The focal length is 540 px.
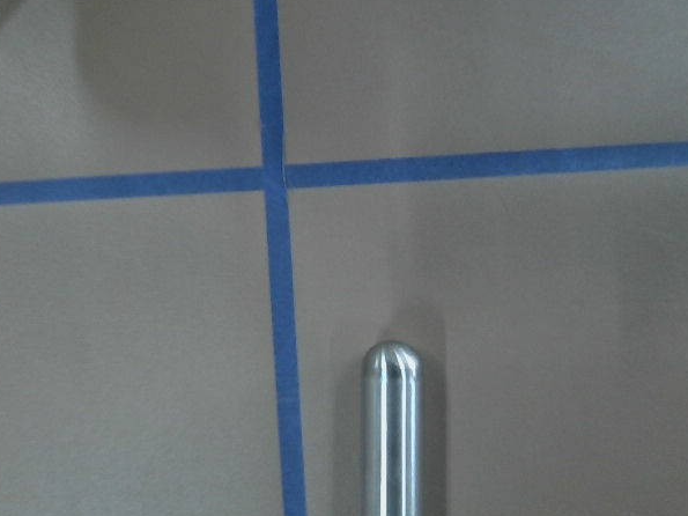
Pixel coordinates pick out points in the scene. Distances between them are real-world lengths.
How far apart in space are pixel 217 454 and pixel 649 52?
23.7cm

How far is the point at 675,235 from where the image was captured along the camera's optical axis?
213 millimetres

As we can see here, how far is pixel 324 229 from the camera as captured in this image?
219 millimetres

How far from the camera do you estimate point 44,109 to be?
0.729ft

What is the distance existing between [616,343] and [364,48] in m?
0.155

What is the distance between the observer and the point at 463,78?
8.44 inches

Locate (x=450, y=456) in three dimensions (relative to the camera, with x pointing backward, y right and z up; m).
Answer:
(-0.219, 0.043, -0.080)

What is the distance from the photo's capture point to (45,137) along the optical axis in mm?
222

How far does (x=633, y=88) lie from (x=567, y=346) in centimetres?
10.5

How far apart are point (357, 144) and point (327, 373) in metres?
0.094

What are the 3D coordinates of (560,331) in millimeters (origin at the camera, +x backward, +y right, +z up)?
(-216, 86, -29)

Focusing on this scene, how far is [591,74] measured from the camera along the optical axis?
0.212 meters

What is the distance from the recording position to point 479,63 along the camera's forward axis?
214mm

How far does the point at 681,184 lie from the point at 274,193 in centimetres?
16.1

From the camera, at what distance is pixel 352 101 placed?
0.711ft

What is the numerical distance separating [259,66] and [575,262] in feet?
0.489

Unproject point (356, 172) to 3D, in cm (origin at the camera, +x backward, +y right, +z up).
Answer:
(-21.8, 0.5, 3.4)

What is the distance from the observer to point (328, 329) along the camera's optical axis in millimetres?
220
